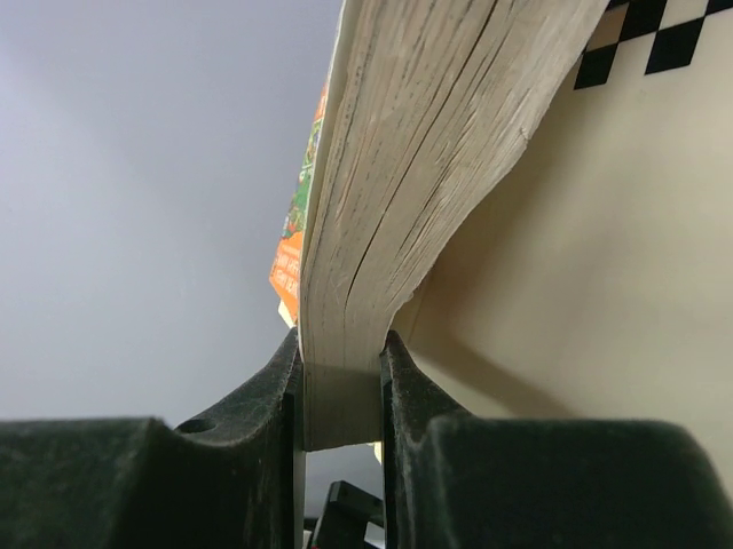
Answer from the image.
Can you measure pixel (393, 356) to pixel (645, 50)? Give it in centimetres. Reply in plain English. The distance of pixel (393, 356) from pixel (645, 50) is about 11.5 cm.
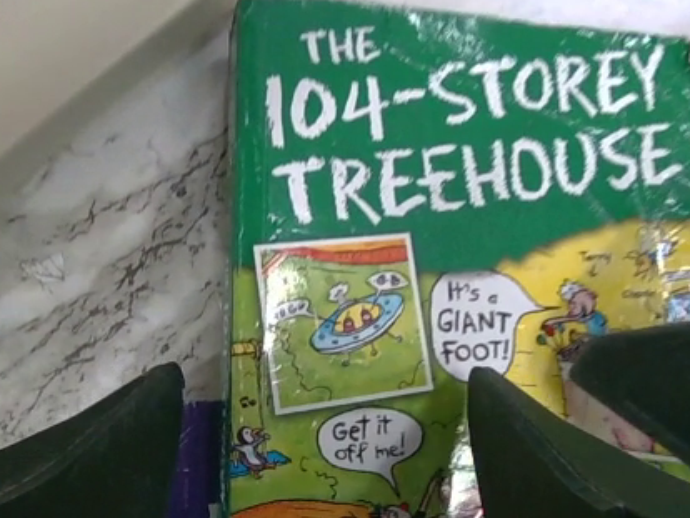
Can you measure pixel (665, 407) to pixel (449, 407)? Give it in centimetres. Reply in plain English. The distance of pixel (665, 407) from pixel (449, 407) is about 4.7 cm.
